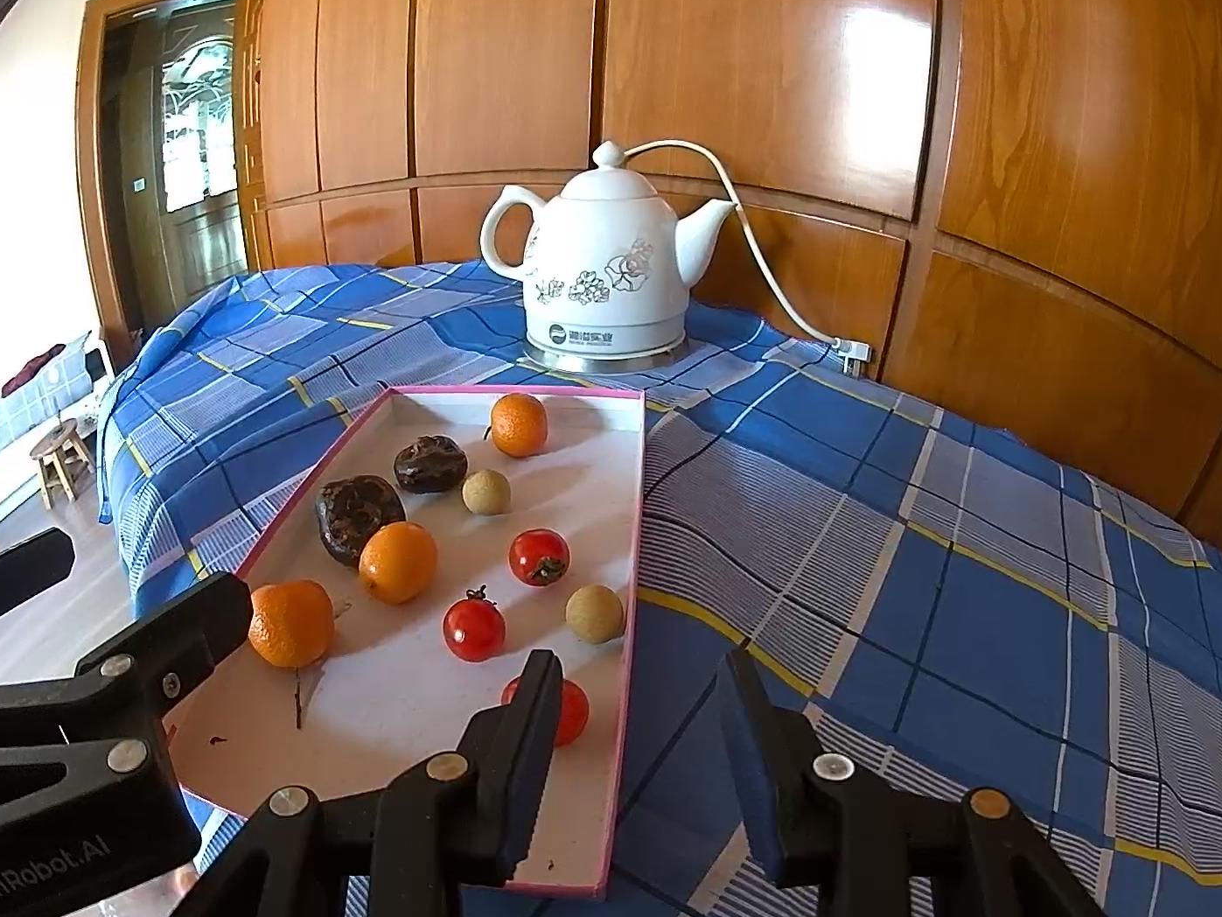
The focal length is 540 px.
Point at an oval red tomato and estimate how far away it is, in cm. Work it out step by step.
Position in the image: (541, 556)
Edges: (508, 557), (569, 557)
Span in the image = 569 - 508 = 61 px
Real span ≈ 2.8 cm
Distance from the camera = focal length · real span / span in the image = 540 · 2.8 / 61 = 24.8 cm
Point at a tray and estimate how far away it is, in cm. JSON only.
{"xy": [389, 697], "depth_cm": 19.4}
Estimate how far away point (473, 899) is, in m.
0.139
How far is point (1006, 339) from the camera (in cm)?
40.3
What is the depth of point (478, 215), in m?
0.681
